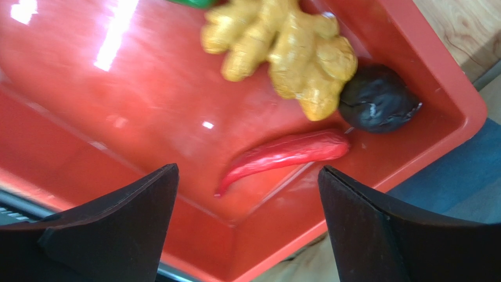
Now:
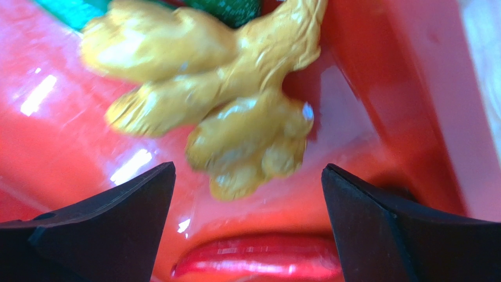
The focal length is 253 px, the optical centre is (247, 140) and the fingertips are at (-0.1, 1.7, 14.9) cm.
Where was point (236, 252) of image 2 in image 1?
[261, 152]
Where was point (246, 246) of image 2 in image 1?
[268, 147]
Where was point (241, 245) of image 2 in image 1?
[264, 147]
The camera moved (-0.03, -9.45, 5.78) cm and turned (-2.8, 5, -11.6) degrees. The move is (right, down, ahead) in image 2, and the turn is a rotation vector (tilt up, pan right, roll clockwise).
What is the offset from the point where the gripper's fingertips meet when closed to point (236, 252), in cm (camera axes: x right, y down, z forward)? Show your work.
In image 1: (261, 152)
Lens distortion: small
With the camera's turn undone = (261, 152) rotated by (2.8, -5, 11.6) degrees = (238, 140)
Disparity in y = 140 - 252 = -112 px
Pixels from centre = 140 - 140 = 0 px
Depth = (focal length * move down - pixels from centre * move ahead) / disparity = (253 * (-9.45) - 0 * 5.78) / (-112) = (-2390.85 - 0) / (-112) = -2390.85 / (-112) = 21.3 cm
Right of the camera = (x - centre x) * depth / focal length = (236 - 247) * 21.3 / 253 = -0.9 cm
Down from the camera = (y - centre y) * depth / focal length = (252 - 140) * 21.3 / 253 = 9.4 cm
From the fingertips = (right, down, depth) - fingertips = (-0.9, 9.4, 21.3) - (-0.1, 1.7, 14.9) = (-0.8, 7.7, 6.4) cm
Would the fingertips close on that exact spot? no
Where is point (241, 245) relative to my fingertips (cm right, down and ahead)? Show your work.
In image 1: (264, 147)
Lens distortion: small
With the camera's turn undone = (264, 147) rotated by (2.8, -5, 11.6) degrees = (242, 136)
Disparity in y = 136 - 245 = -109 px
Pixels from centre = 136 - 140 = -4 px
Depth = (focal length * move down - pixels from centre * move ahead) / disparity = (253 * (-9.45) - (-4) * 5.78) / (-109) = (-2390.85 - (-23.12)) / (-109) = -2367.73 / (-109) = 21.7 cm
Right of the camera = (x - centre x) * depth / focal length = (241 - 247) * 21.7 / 253 = -0.5 cm
Down from the camera = (y - centre y) * depth / focal length = (245 - 140) * 21.7 / 253 = 9.0 cm
From the fingertips = (right, down, depth) - fingertips = (-0.5, 9.0, 21.7) - (-0.1, 1.7, 14.9) = (-0.4, 7.3, 6.8) cm
Would the fingertips close on that exact spot? no
